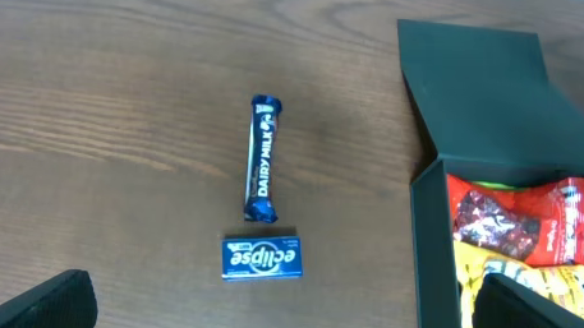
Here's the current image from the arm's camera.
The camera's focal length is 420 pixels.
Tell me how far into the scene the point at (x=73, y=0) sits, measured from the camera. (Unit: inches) 20.6
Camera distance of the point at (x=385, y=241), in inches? 17.6
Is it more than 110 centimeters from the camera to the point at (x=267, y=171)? Nope.
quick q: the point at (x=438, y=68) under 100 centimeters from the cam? Yep.
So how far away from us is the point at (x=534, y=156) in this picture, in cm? 41.5
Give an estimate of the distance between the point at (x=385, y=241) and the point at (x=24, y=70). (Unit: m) 0.461
